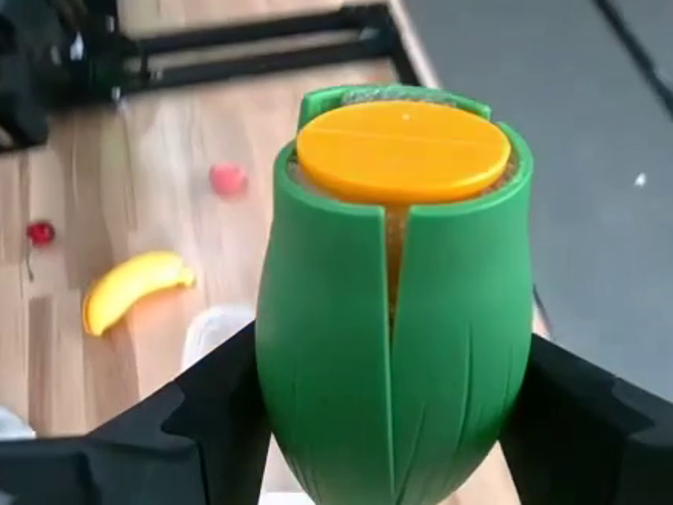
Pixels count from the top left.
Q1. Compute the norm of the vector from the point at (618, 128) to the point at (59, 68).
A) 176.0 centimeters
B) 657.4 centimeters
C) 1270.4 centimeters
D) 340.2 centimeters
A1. A) 176.0 centimeters

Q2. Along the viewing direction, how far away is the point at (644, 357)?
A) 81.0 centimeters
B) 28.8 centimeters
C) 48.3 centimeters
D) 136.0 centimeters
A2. D) 136.0 centimeters

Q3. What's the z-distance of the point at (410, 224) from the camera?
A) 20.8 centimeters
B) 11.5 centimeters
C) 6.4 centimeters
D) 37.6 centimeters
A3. C) 6.4 centimeters

